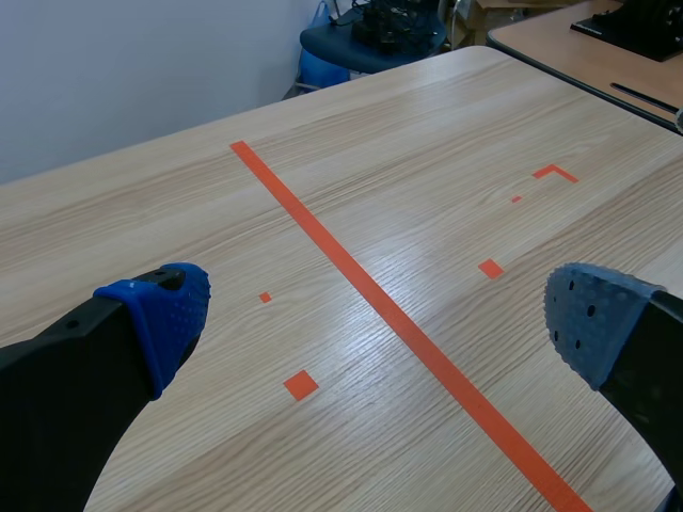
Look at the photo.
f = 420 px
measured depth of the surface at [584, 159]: 53.7 cm.
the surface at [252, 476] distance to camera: 27.6 cm.
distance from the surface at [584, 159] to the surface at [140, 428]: 57.2 cm.
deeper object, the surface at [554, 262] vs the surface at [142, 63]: The surface at [142, 63].
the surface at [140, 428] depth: 29.3 cm.
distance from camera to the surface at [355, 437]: 29.6 cm.
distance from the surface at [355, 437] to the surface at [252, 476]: 7.4 cm.
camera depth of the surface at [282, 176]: 48.5 cm.
